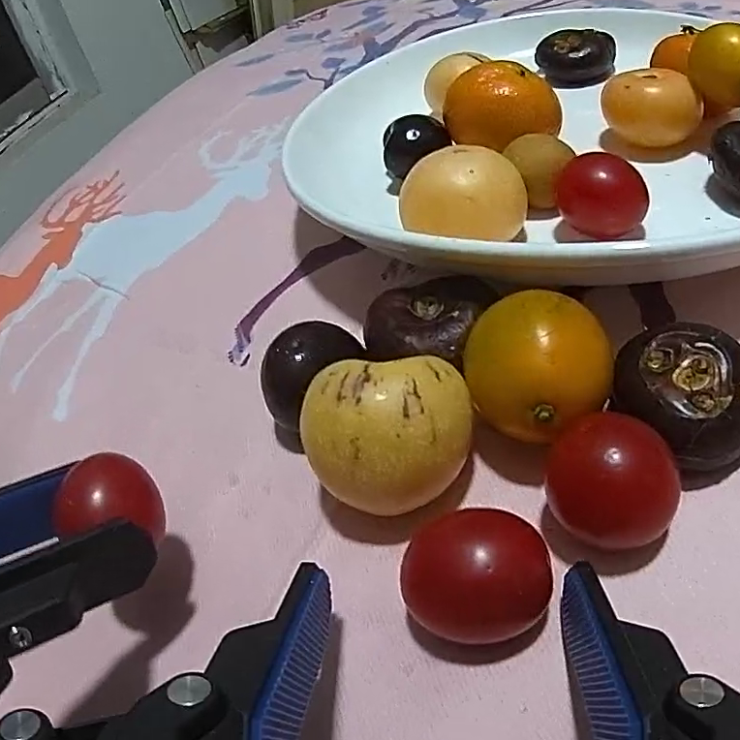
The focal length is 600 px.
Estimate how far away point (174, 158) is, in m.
0.348
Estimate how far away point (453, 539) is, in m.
0.117
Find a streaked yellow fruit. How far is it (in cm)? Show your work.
Pixel: (385, 436)
Endpoints: (300, 442), (473, 434)
Size in pixels = sqrt((473 - 300)^2 + (442 - 434)^2) = 173 px
Real size ≈ 4.0 cm
Distance = focal length * real size / size in pixels = 600 * 4.0 / 173 = 13.9 cm
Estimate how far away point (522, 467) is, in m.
0.153
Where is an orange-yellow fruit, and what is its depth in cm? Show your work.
Pixel: (537, 360)
Endpoints: (473, 404), (600, 322)
Size in pixels = sqrt((600 - 473)^2 + (404 - 322)^2) = 151 px
Real size ≈ 3.6 cm
Distance = focal length * real size / size in pixels = 600 * 3.6 / 151 = 14.3 cm
